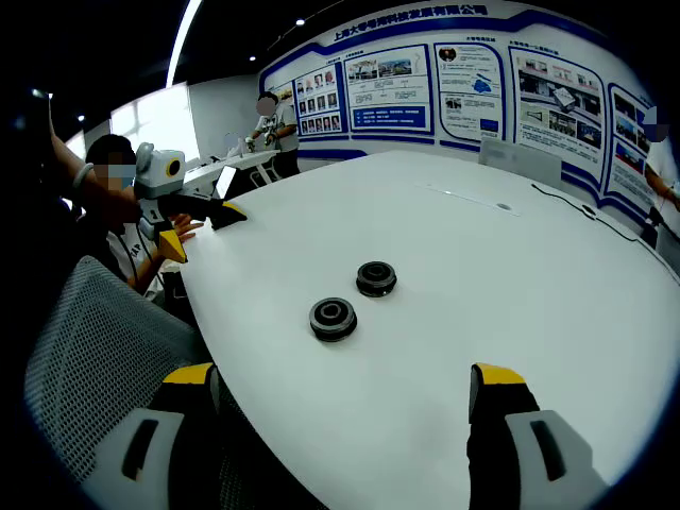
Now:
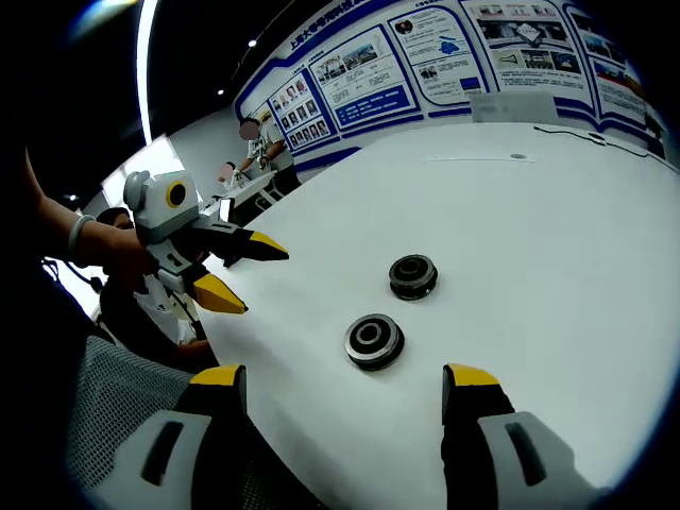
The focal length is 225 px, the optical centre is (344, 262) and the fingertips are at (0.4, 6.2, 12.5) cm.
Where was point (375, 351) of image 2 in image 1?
[333, 324]
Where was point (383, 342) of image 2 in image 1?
[340, 320]
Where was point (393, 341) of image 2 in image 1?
[348, 321]
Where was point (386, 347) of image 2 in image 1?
[342, 324]
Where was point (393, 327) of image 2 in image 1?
[350, 311]
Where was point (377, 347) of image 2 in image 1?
[335, 323]
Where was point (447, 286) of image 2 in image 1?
[404, 293]
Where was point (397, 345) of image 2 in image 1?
[350, 326]
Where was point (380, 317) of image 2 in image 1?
[343, 301]
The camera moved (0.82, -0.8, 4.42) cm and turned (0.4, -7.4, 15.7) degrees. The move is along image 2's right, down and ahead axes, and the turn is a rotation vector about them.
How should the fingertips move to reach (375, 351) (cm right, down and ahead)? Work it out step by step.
In image 1: (333, 324)
Lens distortion: too large to triangulate
Depth by eye ~ 14.5 cm
Right of the camera ~ 2.1 cm
Down from the camera ~ 6.1 cm
Offset = (right, down, depth) - fingertips = (2.1, 6.1, 14.5) - (0.4, 6.2, 12.5) = (1.7, -0.1, 2.0) cm
Between the fingers? no
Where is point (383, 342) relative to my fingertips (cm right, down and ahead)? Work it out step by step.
In image 1: (340, 320)
Lens distortion: too large to triangulate
Depth by eye ~ 14.8 cm
Right of the camera ~ 2.7 cm
Down from the camera ~ 5.6 cm
Offset = (right, down, depth) - fingertips = (2.7, 5.6, 14.8) - (0.4, 6.2, 12.5) = (2.3, -0.6, 2.3) cm
Between the fingers? no
